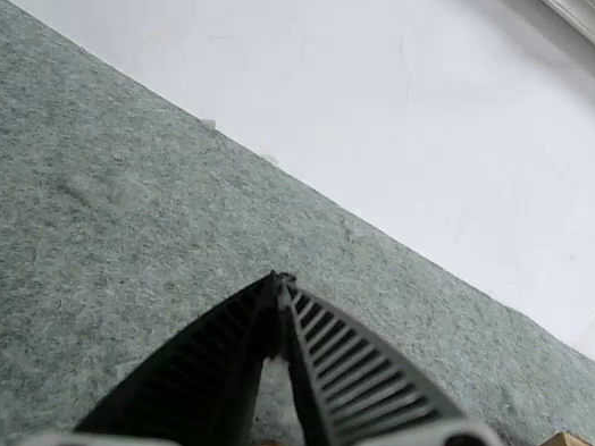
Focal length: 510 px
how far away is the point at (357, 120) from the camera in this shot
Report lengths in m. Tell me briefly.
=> Estimated at 0.451 m.
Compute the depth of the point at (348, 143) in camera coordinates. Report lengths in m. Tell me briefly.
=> Around 0.462 m.
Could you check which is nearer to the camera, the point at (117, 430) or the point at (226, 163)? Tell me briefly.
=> The point at (117, 430), it seems.
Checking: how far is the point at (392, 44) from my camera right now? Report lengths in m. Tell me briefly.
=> 0.414 m from the camera.
